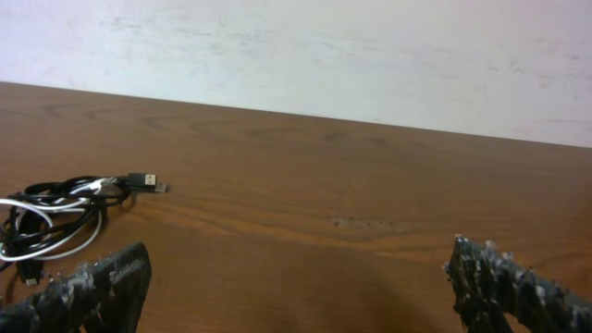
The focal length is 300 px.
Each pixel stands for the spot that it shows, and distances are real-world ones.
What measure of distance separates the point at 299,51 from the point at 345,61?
0.084 metres

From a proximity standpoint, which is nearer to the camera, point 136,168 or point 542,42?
point 136,168

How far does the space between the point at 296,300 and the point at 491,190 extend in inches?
13.41

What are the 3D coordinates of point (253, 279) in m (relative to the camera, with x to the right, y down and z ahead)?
(-0.037, 0.107, 0.280)

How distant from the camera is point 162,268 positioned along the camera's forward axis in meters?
0.282

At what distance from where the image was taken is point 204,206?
360 millimetres

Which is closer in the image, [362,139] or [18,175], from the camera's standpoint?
[18,175]

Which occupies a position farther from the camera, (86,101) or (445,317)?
(86,101)

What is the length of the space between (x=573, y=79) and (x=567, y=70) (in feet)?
0.071

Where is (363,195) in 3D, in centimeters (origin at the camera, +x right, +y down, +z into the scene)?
(9.3, 4.0, 39.9)

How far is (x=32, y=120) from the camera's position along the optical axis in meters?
0.508

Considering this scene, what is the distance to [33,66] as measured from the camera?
613 mm

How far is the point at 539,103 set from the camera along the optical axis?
1.797ft

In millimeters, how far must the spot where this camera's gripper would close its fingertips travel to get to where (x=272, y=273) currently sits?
205

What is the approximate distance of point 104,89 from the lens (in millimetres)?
617

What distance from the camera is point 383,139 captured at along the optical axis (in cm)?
54.2

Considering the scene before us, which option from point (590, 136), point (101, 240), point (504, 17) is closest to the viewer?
point (101, 240)

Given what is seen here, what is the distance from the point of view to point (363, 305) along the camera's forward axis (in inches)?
10.42

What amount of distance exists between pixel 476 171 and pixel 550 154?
191mm

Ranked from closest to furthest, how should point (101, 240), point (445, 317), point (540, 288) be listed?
point (540, 288), point (445, 317), point (101, 240)

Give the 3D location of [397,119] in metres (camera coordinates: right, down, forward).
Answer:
(0.202, -0.088, 0.582)

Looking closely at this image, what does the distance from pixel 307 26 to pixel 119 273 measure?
51.3cm

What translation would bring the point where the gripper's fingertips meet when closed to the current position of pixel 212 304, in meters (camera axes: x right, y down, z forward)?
(-0.069, 0.084, 0.161)

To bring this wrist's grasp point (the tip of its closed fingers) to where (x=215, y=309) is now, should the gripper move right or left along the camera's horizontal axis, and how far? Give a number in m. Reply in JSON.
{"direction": "left", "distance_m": 0.065}

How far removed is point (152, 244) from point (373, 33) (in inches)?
18.15

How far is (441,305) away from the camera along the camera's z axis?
270 mm

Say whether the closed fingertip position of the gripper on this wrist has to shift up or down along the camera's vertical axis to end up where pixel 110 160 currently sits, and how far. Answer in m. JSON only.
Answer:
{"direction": "up", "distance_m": 0.042}
